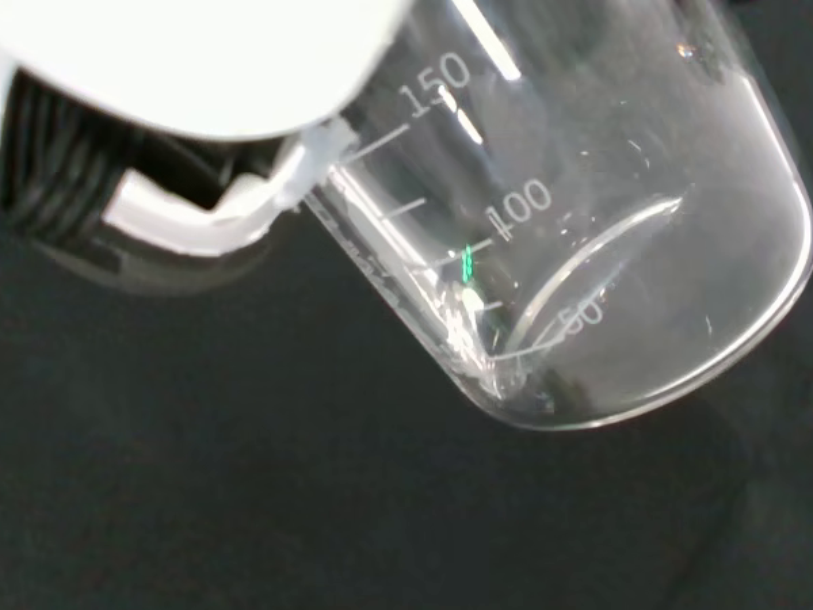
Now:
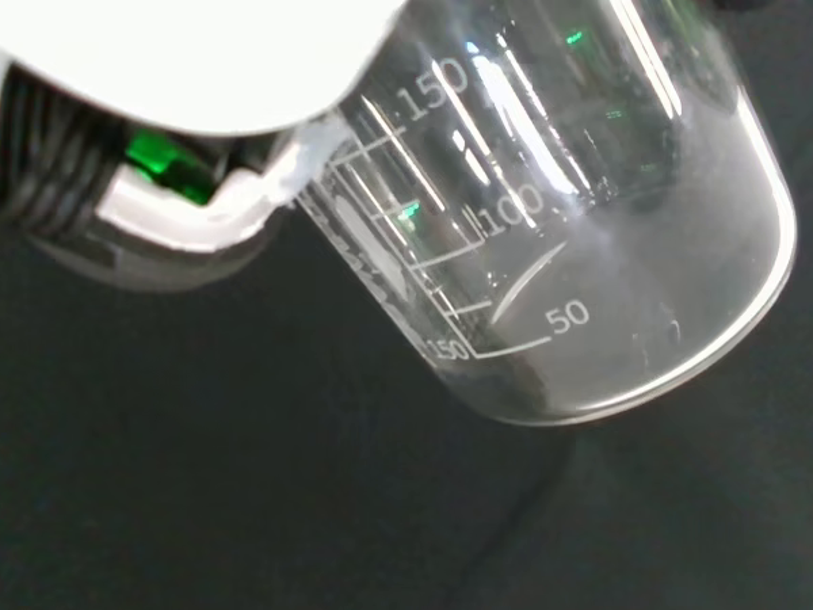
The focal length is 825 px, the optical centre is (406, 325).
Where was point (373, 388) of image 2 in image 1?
[494, 442]
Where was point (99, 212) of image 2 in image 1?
[105, 217]
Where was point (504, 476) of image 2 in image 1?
[664, 534]
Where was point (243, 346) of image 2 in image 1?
[347, 408]
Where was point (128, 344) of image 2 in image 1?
[229, 416]
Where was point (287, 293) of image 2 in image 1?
[387, 348]
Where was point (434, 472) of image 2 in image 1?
[578, 533]
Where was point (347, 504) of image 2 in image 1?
[483, 575]
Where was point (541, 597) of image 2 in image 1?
out of view
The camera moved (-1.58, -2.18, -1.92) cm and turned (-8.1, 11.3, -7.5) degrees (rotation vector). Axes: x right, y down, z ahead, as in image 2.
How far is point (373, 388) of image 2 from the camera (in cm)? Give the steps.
Same point in image 1: (494, 442)
Lens distortion: small
Without the rotation = (494, 442) rotated by (8.1, -11.3, 7.5) degrees = (323, 324)
Parallax in y = 324 − 388 = -64 px
Pixels from centre = 324 − 325 = -1 px
Depth = (focal length × move down − pixels from centre × move ahead) ÷ parallax = (825 × (-2.18) − (-1) × (-1.92)) ÷ (-64) = (-1798.5 − 1.92) ÷ (-64) = -1800.42 ÷ (-64) = 28.1 cm
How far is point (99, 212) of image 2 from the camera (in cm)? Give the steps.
Same point in image 1: (105, 217)
Lens distortion: small
Without the rotation = (105, 217) rotated by (8.1, -11.3, 7.5) degrees = (-83, 22)
Parallax in y = 22 − 212 = -190 px
Pixels from centre = 22 − 325 = -303 px
Depth = (focal length × move down − pixels from centre × move ahead) ÷ parallax = (825 × (-2.18) − (-303) × (-1.92)) ÷ (-190) = (-1798.5 − 581.76) ÷ (-190) = -2380.26 ÷ (-190) = 12.5 cm
